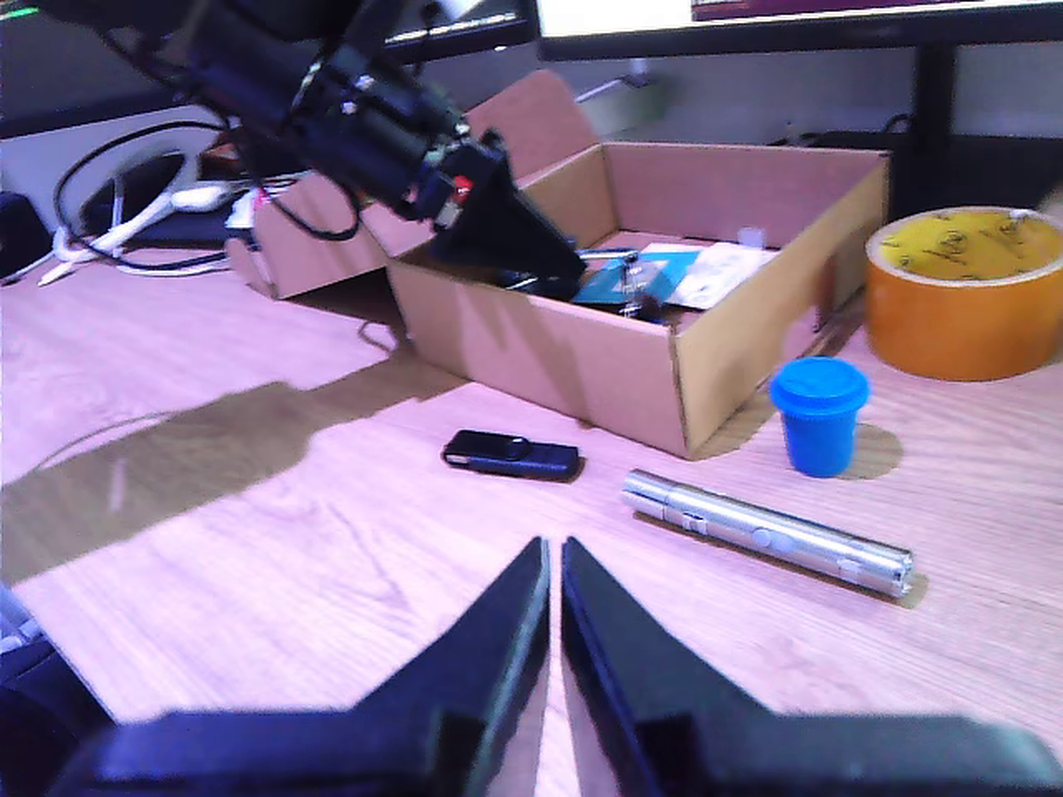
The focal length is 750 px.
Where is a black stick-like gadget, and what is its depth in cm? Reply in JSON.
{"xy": [512, 454], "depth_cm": 36.0}
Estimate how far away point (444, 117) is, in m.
0.356
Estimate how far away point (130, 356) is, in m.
0.579
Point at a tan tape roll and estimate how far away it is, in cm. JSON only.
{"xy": [962, 291], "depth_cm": 32.7}
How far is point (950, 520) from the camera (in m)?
0.288
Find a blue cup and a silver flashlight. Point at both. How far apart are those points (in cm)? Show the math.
Blue cup: at (819, 415), depth ≈ 29.4 cm
Silver flashlight: at (768, 530), depth ≈ 28.1 cm
Gap across the image ≈ 4.9 cm
Depth gap = 29.4 - 28.1 = 1.3 cm
Total distance = √(gap across the image² + depth gap²) = √(4.9² + 1.3²) = 5.1 cm
